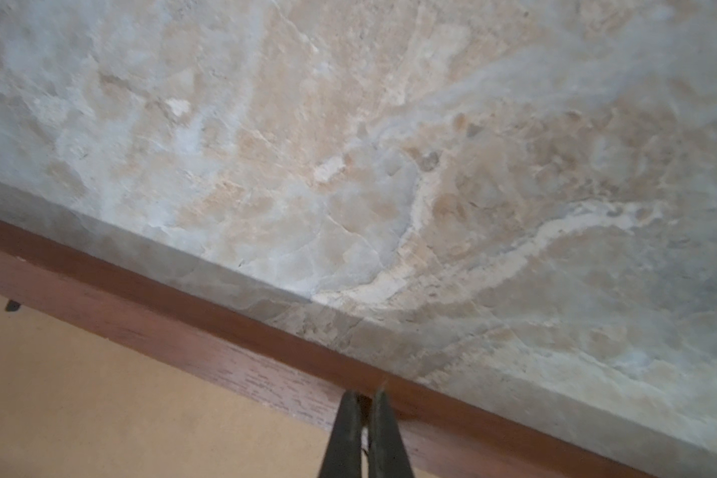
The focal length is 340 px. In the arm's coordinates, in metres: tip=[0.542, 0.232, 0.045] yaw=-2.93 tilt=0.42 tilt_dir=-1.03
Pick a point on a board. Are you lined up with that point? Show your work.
Board: pixel (59, 390)
Where the gripper would land: (371, 384)
Offset right in the picture ~ -0.120 m
Offset up in the picture ~ -0.012 m
Picture right, in the arm's axes = (cos(yaw), sin(yaw)) = (cos(-2.93), sin(-2.93)) = (-0.978, -0.210)
Picture up, in the arm's axes = (-sin(yaw), cos(yaw)) = (0.210, -0.978)
Move = offset right * picture right + offset up * picture up = -0.120 * (-0.978, -0.210) + (-0.012) * (0.210, -0.978) = (0.115, 0.037) m
New position = tip + move = (0.542, 0.232) + (0.115, 0.037) = (0.657, 0.269) m
Distance to move = sqrt(0.115**2 + 0.037**2) = 0.121 m
Lined up (within 0.02 m)? 0.121 >= 0.02, so no
